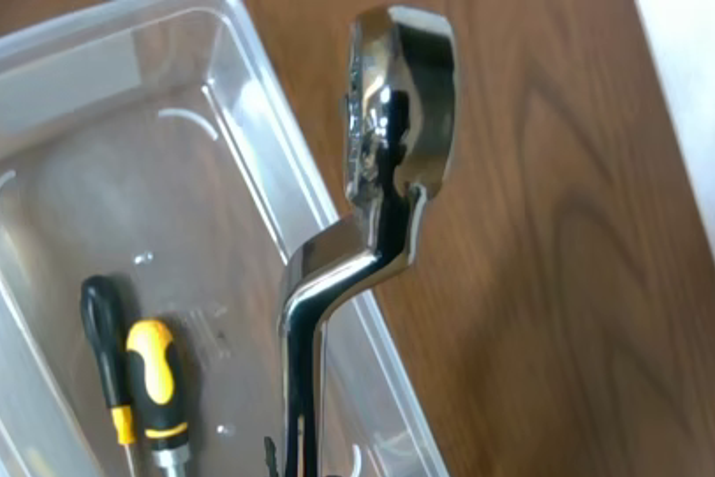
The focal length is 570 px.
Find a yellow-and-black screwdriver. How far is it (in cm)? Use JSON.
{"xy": [152, 352], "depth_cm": 33.7}
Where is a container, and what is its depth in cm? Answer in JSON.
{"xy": [90, 150], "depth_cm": 34.1}
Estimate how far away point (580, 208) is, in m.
0.408
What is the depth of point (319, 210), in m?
0.279
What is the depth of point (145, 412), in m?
0.340
